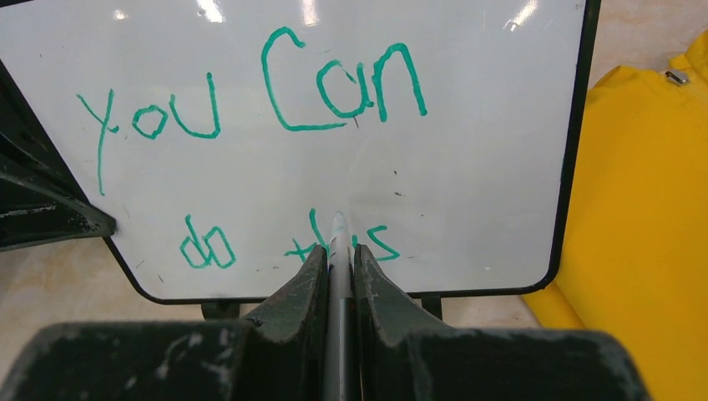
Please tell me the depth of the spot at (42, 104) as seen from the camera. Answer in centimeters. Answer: 20.6
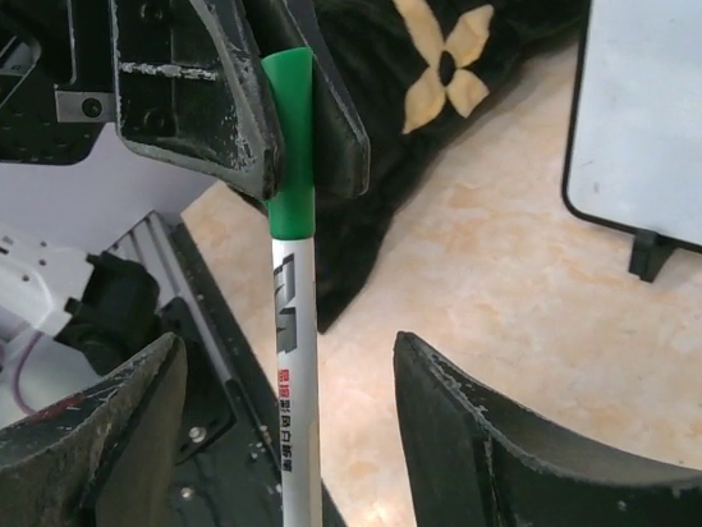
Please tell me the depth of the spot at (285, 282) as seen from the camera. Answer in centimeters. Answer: 13.0
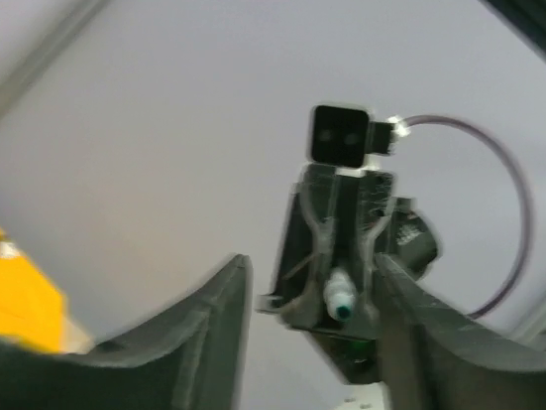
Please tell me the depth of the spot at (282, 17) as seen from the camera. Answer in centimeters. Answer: 81.6
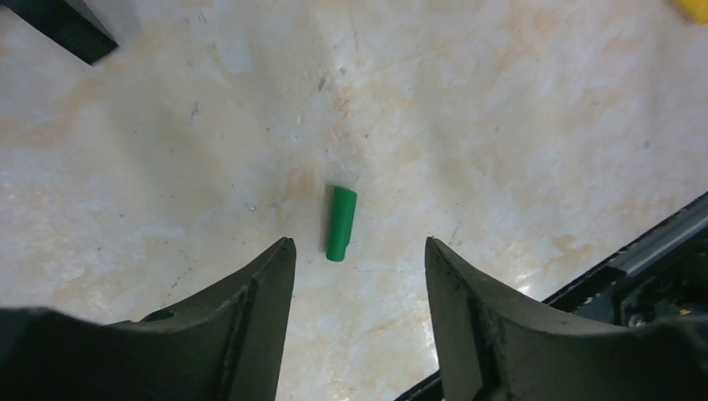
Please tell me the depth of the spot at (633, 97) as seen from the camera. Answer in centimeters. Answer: 27.0
